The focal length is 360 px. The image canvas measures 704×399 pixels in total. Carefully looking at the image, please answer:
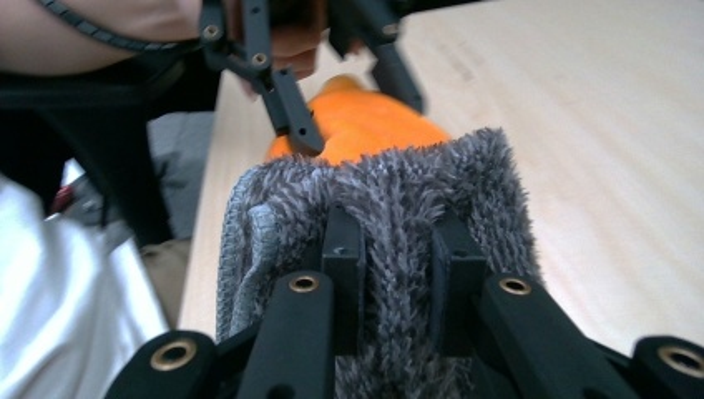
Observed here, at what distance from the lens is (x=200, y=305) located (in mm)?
219

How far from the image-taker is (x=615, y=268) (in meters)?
0.205

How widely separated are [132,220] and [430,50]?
1.498 ft

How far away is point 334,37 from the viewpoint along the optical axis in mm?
206

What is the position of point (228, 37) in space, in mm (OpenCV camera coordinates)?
(-56, -73, 163)

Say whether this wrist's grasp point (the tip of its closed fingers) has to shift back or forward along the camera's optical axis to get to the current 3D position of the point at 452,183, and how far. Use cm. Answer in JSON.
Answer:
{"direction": "back", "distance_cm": 2.5}

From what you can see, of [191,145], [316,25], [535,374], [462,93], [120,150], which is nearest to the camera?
[535,374]

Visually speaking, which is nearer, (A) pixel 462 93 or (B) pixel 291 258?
(B) pixel 291 258

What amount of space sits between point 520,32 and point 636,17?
13.6 cm

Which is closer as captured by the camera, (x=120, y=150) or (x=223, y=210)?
(x=223, y=210)

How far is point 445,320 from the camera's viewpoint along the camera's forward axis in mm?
74

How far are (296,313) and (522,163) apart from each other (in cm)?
26.0

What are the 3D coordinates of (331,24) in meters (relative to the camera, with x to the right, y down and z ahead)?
(-0.012, -0.098, 0.200)

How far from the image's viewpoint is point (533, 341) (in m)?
0.053

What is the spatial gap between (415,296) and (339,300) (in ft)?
0.060

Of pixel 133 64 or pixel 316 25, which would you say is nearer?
pixel 316 25

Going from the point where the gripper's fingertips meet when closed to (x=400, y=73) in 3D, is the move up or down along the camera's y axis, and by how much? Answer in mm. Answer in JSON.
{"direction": "up", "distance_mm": 63}

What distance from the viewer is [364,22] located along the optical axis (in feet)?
0.565

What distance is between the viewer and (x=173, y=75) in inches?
14.40

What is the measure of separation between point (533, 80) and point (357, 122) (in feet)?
0.957

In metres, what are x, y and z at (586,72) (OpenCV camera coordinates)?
(0.233, -0.126, 0.355)

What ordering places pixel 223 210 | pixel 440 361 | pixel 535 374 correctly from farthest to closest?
pixel 223 210 → pixel 440 361 → pixel 535 374

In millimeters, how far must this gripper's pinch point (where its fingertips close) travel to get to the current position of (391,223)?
31

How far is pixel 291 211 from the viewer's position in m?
0.083

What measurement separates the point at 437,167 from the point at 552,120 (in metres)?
0.273

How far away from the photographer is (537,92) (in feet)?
1.116

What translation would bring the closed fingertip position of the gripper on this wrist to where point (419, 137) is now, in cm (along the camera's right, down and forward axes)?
(1.5, -2.9, 1.8)
